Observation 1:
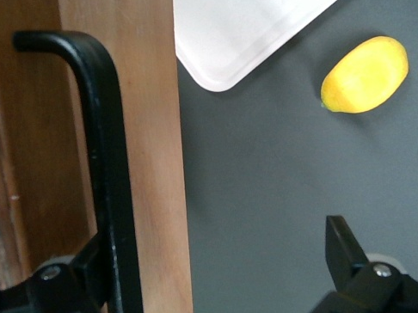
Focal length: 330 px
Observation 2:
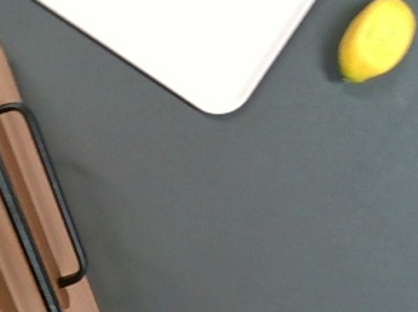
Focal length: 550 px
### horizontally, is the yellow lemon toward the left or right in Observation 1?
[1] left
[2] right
[2]

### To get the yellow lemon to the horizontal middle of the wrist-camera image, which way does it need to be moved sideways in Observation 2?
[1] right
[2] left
[2]

